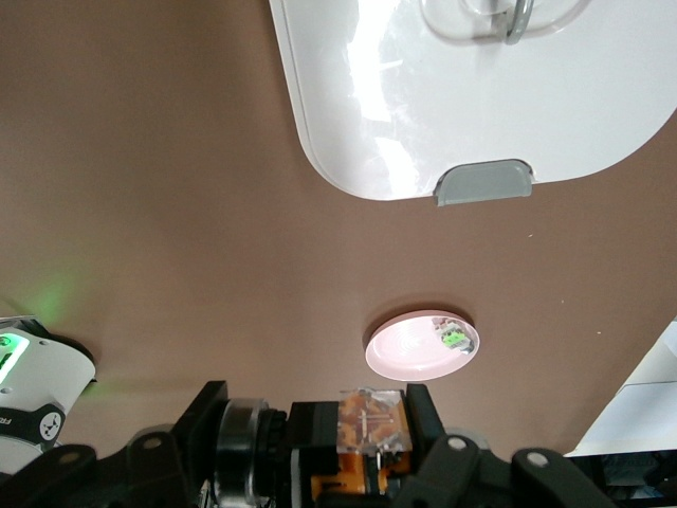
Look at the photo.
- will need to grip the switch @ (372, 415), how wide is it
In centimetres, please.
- Approx. 2.2 cm
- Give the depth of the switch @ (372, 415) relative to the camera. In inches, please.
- Approx. 5.3 in
